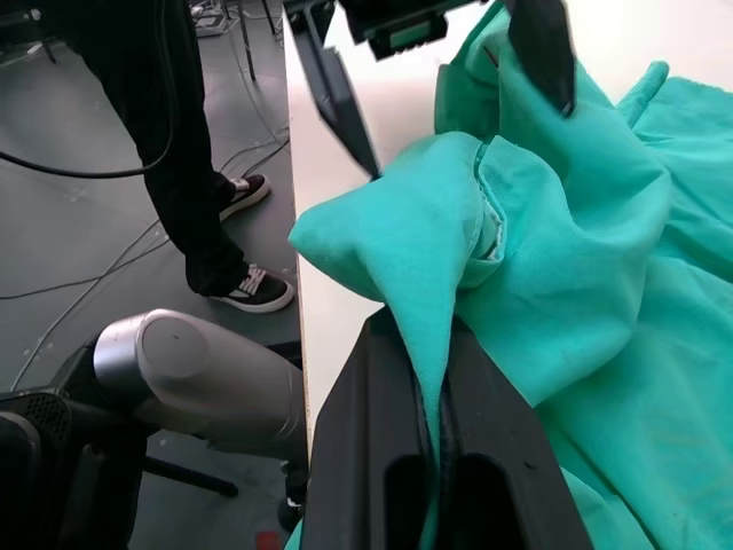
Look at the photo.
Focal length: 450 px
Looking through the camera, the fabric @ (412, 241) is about 7.8cm away.
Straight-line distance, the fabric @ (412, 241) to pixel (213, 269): 111.6cm.
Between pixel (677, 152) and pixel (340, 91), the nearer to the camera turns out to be pixel (340, 91).
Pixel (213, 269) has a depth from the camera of 112.6cm.
